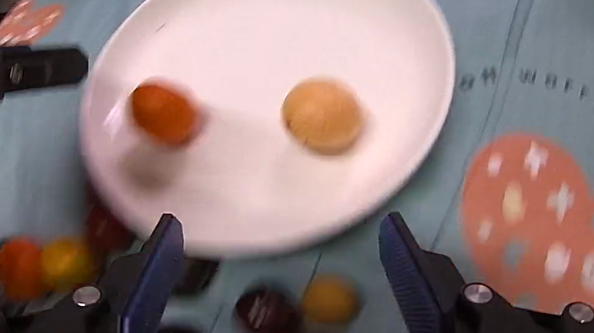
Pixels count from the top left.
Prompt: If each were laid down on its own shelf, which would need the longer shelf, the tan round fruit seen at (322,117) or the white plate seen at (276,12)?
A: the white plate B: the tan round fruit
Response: A

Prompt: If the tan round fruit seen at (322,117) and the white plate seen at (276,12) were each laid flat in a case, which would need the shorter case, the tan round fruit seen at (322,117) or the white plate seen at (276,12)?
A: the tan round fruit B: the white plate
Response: A

